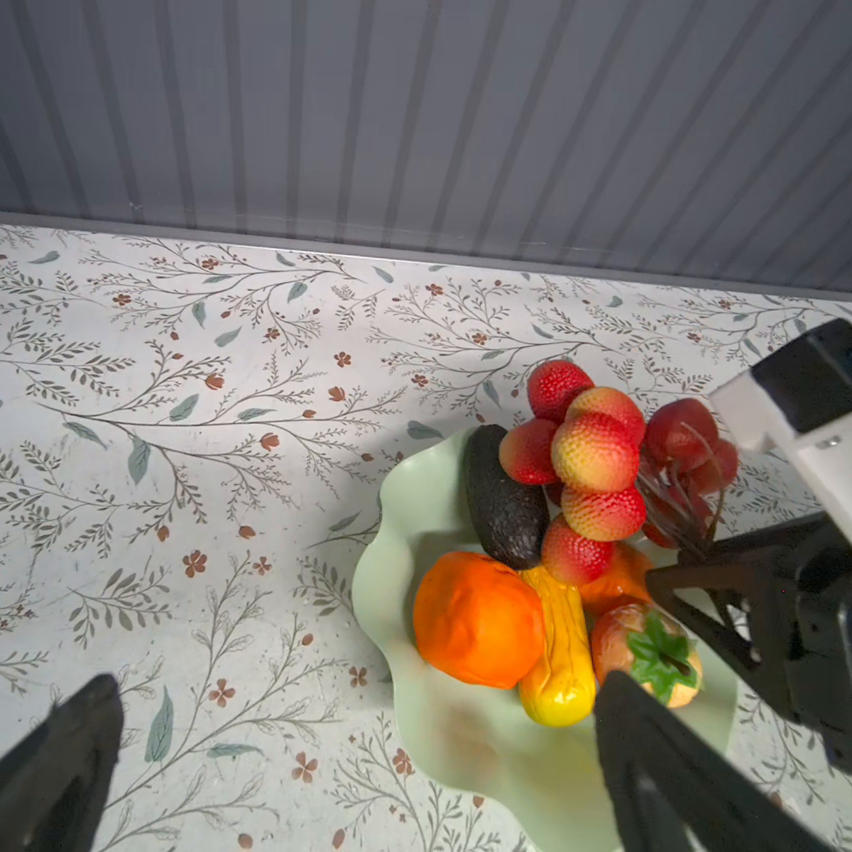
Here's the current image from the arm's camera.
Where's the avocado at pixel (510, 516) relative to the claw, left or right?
Right.

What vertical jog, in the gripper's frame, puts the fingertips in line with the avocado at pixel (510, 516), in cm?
8.5 cm down.

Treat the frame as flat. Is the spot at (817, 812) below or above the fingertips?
Below.

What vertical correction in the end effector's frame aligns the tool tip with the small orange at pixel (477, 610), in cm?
11.7 cm down.

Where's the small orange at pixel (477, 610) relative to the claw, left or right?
Right.

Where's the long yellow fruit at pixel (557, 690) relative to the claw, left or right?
Right.

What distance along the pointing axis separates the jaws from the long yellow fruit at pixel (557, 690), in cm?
12.0 cm.

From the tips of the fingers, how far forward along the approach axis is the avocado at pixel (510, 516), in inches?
6.7 in.

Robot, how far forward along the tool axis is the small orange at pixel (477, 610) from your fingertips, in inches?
5.2 in.

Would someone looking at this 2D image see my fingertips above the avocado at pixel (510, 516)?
No.

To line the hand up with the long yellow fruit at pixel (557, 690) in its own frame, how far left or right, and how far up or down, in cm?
11.8 cm to the right, then 16.2 cm down.

